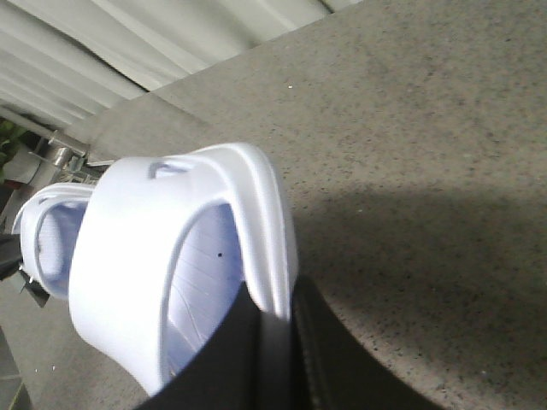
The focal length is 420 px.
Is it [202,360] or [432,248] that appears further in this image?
[432,248]

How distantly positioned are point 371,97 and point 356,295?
0.191 meters

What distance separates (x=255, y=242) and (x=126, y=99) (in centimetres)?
109.8

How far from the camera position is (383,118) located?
0.376 m

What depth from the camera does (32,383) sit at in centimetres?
72.2

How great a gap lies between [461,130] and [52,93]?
4.300 feet

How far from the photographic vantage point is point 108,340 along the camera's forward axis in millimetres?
144

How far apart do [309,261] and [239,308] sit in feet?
0.895

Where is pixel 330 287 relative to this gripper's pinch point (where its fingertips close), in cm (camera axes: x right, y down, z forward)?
(4.2, 4.1, 21.8)

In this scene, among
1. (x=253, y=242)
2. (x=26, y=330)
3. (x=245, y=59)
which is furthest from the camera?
(x=26, y=330)

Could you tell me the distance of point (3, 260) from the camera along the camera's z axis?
441 millimetres

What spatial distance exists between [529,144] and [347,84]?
206mm

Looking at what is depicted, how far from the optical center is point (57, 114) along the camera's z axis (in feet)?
4.861

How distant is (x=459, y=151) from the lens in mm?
304

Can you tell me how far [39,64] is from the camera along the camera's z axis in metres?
1.046

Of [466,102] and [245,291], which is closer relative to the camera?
[245,291]

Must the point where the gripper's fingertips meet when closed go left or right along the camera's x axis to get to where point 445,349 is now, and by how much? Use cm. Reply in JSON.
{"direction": "right", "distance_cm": 10.0}

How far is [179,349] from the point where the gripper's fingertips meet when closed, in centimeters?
6.0

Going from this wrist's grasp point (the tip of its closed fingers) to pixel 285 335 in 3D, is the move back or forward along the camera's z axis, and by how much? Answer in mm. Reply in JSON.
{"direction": "back", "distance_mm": 25}

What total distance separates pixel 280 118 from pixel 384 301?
0.909 feet

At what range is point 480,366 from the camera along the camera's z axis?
23.4 centimetres

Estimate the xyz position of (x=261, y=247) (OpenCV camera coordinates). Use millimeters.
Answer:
(-4, 13, 104)

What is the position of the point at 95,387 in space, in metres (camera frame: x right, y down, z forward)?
(-0.236, 0.249, 0.549)

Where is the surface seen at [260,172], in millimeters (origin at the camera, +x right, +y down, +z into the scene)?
(-5, -7, 117)

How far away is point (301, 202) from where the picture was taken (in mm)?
407

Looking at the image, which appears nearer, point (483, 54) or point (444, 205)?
point (444, 205)

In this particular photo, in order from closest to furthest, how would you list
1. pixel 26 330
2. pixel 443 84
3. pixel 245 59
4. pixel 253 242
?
pixel 253 242 < pixel 443 84 < pixel 245 59 < pixel 26 330
